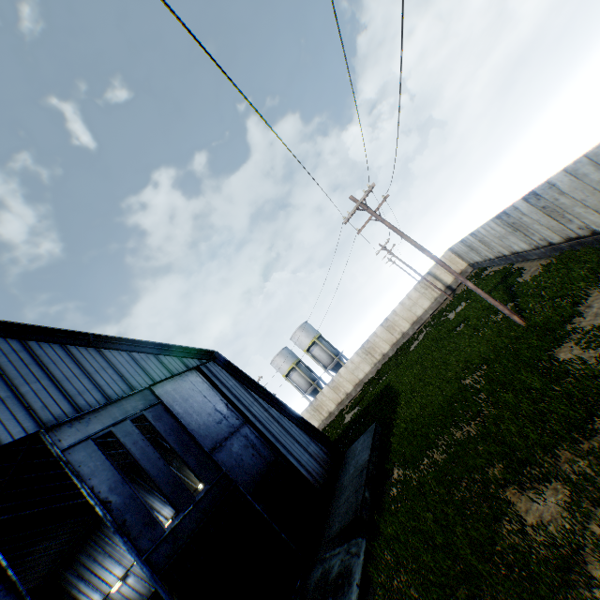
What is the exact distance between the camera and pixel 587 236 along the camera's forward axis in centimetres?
1241

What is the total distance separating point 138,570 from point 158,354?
22446 millimetres

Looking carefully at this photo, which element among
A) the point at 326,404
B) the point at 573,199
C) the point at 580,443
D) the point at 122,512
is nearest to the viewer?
the point at 580,443

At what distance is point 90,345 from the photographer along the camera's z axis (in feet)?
47.8

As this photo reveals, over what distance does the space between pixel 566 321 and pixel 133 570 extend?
3598 centimetres

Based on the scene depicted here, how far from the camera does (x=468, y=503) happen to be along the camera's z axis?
837 centimetres

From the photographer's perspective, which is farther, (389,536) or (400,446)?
(400,446)

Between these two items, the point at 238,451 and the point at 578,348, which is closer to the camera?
the point at 578,348

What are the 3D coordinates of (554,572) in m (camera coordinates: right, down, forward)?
(4.44, 4.75, 5.23)

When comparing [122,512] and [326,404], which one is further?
[326,404]

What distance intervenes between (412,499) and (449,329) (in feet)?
49.0

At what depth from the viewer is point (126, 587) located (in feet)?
86.2

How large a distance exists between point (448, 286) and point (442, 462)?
28.7 meters

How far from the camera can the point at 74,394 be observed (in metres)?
12.3

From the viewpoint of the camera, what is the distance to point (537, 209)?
13.2 metres

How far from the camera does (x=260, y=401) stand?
64.2 ft

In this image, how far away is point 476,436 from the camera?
10172 mm

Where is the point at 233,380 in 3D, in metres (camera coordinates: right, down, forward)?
(-4.33, 5.25, 19.66)

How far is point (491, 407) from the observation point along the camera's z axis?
35.8 feet

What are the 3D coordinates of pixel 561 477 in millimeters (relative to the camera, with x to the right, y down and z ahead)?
(5589, 3803, 6422)

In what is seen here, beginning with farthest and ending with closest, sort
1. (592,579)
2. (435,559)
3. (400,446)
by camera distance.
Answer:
(400,446)
(435,559)
(592,579)

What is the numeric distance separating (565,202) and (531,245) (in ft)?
21.8

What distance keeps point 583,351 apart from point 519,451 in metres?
3.96
